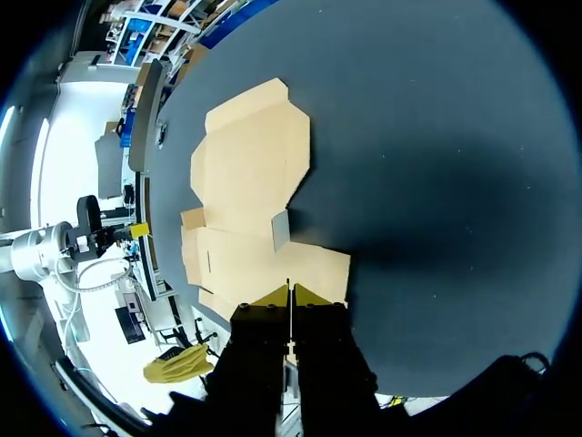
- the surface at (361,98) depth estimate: 158 millimeters
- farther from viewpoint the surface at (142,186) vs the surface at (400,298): the surface at (142,186)
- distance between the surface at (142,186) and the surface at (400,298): 1540 millimeters
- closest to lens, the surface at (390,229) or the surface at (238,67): the surface at (390,229)
